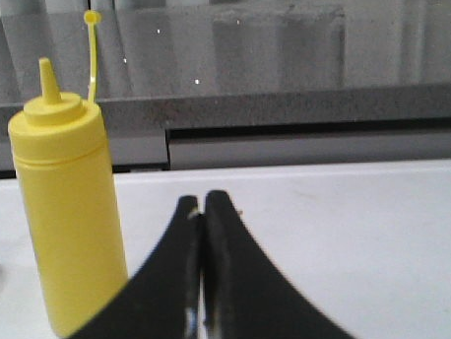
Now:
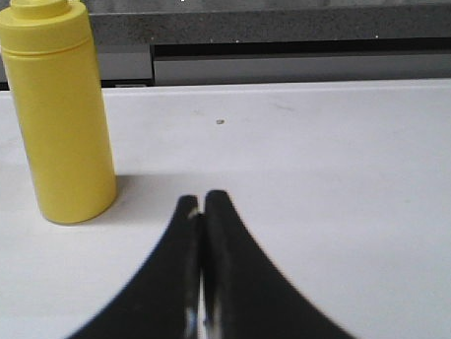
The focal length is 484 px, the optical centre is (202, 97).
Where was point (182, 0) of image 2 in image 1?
[197, 81]
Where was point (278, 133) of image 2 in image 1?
[300, 224]
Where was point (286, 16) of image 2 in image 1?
[302, 97]
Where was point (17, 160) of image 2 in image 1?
[28, 259]
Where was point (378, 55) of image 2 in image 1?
[400, 134]
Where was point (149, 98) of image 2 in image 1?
[164, 185]
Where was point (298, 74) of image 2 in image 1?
[318, 154]
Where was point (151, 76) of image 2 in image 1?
[166, 160]
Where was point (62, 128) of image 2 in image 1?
[74, 240]
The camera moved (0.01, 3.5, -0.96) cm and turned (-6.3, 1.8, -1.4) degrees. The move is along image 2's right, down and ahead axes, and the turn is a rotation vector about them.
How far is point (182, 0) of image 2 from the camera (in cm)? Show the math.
In image 1: (197, 81)
Lens distortion: small
With the camera's turn undone = (197, 81) rotated by (6.3, -1.8, 1.4) degrees = (183, 27)
Shift in y = 27 - 0 = 27 px
Pixels from centre = 27 - 97 = -70 px
Depth = (focal length × move down - pixels from centre × move ahead) / shift = (484 × 3.5 - (-70) × (-0.96)) / 27 = (1694 - 67.2) / 27 = 1626.8 / 27 = 60.3 cm
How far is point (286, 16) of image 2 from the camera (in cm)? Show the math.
In image 1: (302, 97)
Lens distortion: small
With the camera's turn undone = (302, 97) rotated by (6.3, -1.8, 1.4) degrees = (287, 46)
Shift in y = 46 - 16 = 30 px
Pixels from centre = 46 - 97 = -51 px
Depth = (focal length × move down - pixels from centre × move ahead) / shift = (484 × 3.5 - (-51) × (-0.96)) / 30 = (1694 - 48.96) / 30 = 1645.04 / 30 = 54.8 cm
